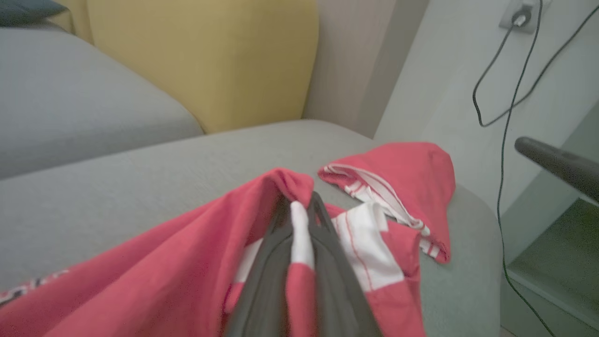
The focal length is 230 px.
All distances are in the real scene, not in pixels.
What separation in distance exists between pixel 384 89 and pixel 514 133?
39.2 cm

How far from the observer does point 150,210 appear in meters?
0.220

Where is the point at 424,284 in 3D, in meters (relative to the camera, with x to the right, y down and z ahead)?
(0.131, 0.111, 0.236)

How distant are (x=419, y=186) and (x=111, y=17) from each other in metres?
1.195

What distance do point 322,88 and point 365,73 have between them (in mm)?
140

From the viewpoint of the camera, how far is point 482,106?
26.11 inches

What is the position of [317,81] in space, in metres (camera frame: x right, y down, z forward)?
(0.055, -0.306, 0.719)

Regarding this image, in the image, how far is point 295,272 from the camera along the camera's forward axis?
0.221 ft

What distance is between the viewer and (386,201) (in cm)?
31.1

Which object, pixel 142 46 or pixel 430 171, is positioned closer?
pixel 430 171

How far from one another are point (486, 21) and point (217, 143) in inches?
31.08

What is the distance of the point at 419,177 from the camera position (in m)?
0.343

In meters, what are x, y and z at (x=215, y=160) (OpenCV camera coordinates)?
(-0.118, -0.026, 0.323)

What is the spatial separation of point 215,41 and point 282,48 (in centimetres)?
15.6

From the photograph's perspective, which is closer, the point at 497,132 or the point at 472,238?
the point at 472,238

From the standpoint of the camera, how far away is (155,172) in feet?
0.904

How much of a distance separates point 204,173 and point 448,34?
0.806 m

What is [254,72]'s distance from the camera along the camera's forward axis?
53.1 cm

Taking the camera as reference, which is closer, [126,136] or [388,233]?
[388,233]

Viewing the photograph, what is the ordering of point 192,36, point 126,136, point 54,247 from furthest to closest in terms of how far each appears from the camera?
point 192,36 > point 126,136 > point 54,247

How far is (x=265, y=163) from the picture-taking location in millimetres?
342

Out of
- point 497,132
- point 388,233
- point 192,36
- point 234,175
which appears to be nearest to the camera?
point 388,233

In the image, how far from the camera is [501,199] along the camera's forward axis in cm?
70.0
